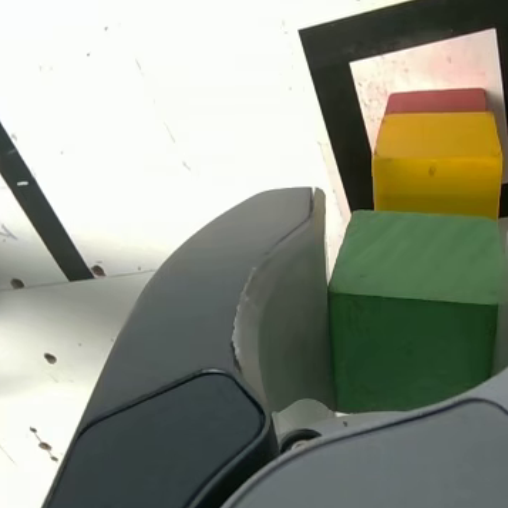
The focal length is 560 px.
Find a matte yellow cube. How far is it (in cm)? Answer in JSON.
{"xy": [437, 162], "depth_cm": 17.3}
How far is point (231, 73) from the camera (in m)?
0.253
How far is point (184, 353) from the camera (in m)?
0.078
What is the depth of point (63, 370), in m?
0.399
